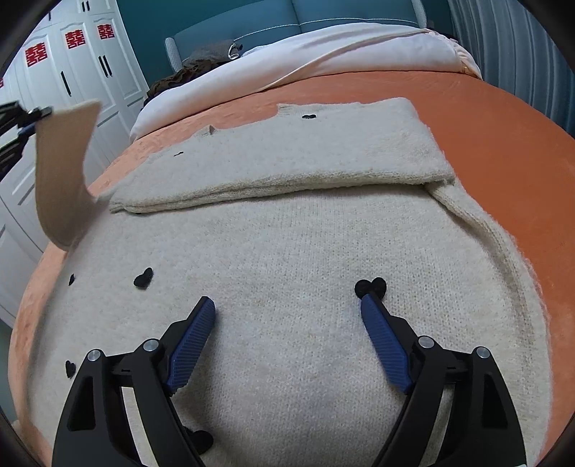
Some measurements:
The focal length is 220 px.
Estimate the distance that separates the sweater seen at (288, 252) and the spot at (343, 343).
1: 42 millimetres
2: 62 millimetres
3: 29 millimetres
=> 2
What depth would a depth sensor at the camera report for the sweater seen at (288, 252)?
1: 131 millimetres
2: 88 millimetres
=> 1
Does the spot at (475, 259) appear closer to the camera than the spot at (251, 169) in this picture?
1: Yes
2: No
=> 1
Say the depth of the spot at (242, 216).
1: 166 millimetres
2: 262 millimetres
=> 1
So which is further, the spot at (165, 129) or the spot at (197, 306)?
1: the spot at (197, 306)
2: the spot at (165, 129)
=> 2
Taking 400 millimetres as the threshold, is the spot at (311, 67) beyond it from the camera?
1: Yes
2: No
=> 1
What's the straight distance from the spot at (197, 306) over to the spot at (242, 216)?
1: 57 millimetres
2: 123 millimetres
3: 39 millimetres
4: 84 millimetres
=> 4
